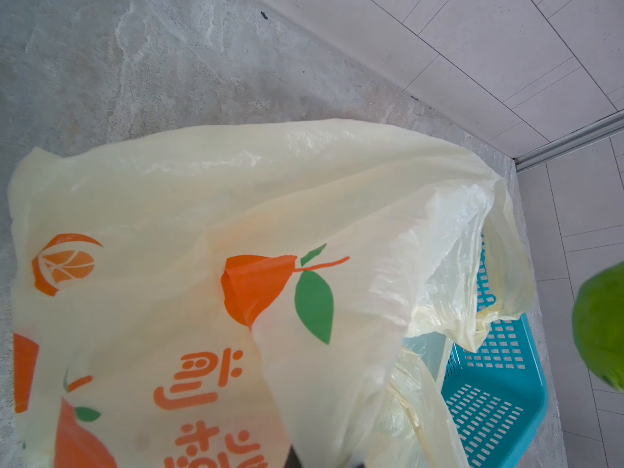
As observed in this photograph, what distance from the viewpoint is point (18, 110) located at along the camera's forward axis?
23.2 centimetres

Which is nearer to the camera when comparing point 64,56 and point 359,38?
point 64,56

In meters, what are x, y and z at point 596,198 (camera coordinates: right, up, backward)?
(0.694, 0.080, -0.610)

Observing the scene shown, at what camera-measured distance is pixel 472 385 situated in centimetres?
39.4

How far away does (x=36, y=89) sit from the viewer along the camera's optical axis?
24.2cm

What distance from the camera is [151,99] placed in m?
0.29

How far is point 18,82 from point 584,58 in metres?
0.81

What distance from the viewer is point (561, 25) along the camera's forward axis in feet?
1.40

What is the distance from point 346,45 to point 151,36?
30.7cm

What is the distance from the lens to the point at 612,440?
0.53m

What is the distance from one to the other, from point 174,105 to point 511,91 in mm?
637

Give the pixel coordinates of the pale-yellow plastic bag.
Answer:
(241, 211)

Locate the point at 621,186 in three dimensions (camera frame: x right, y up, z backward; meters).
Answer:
(0.718, 0.103, -0.579)

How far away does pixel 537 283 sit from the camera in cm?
67.8

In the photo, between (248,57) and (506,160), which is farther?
(506,160)

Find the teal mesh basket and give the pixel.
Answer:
(492, 408)

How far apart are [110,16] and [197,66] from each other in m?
0.08

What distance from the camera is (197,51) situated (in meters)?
0.33

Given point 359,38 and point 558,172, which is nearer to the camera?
point 359,38
